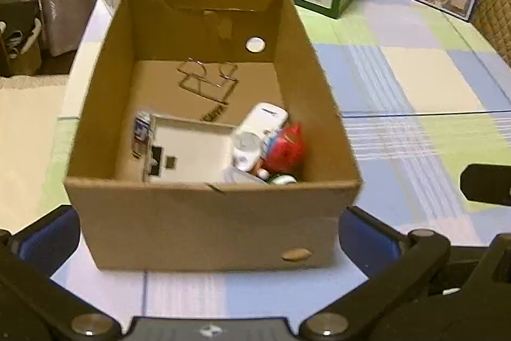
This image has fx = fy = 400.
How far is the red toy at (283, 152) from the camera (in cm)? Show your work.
Physical span: about 4.9 cm
Endpoints: (280, 173), (289, 125)
Span in pixels = sqrt((289 - 280)^2 + (173 - 125)^2) = 49 px
Depth = focal length * physical span / span in pixels = 400 * 4.9 / 49 = 40.0 cm
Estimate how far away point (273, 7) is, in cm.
53.1
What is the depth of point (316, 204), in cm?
28.0
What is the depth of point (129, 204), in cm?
27.4
